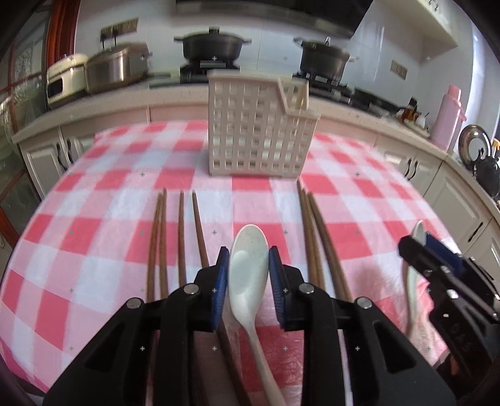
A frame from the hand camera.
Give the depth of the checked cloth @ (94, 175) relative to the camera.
10.2 inches

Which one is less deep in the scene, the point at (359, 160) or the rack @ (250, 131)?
The rack @ (250, 131)

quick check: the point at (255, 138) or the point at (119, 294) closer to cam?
The point at (119, 294)

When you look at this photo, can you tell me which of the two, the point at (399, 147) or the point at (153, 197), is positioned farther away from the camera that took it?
The point at (399, 147)

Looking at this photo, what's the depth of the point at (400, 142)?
21.9 inches

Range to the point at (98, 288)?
5.1 inches

